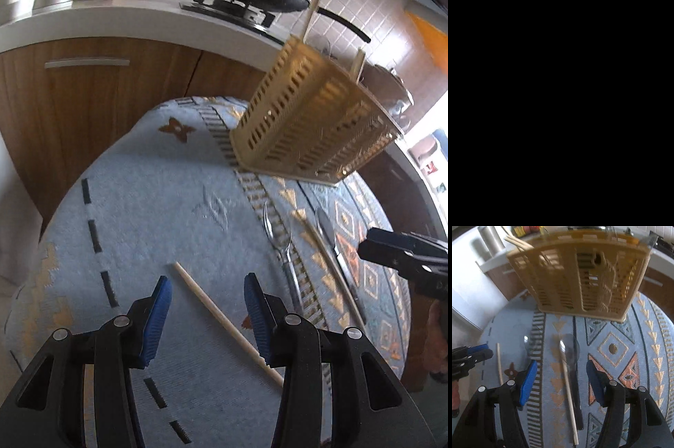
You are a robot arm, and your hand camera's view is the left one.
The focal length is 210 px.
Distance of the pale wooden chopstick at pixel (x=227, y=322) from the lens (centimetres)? 14.7 cm
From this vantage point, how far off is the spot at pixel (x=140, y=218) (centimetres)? 15.4 cm
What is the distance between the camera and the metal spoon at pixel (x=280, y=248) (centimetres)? 19.8 cm
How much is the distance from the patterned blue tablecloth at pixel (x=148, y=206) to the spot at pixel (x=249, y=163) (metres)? 0.116 m
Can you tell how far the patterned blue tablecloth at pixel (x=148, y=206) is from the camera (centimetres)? 16.1 cm
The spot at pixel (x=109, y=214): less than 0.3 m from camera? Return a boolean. true
